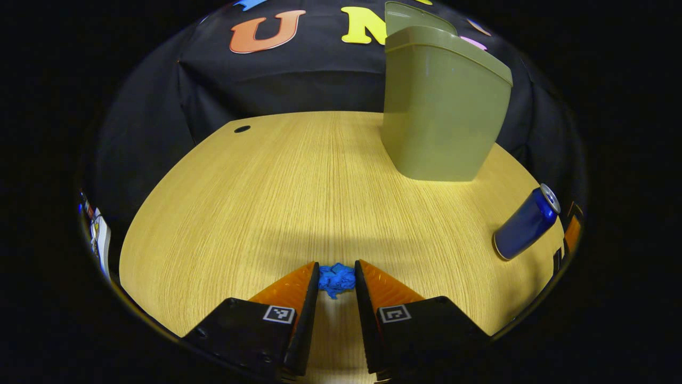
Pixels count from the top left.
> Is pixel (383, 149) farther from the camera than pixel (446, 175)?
yes
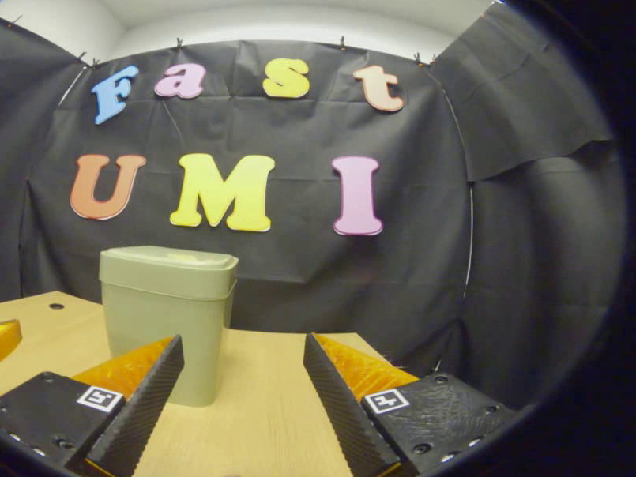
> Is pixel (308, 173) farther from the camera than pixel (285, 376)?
yes
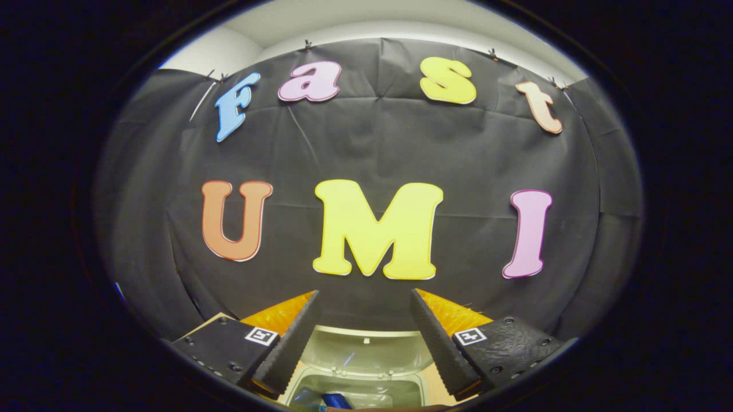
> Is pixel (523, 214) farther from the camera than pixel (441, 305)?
yes
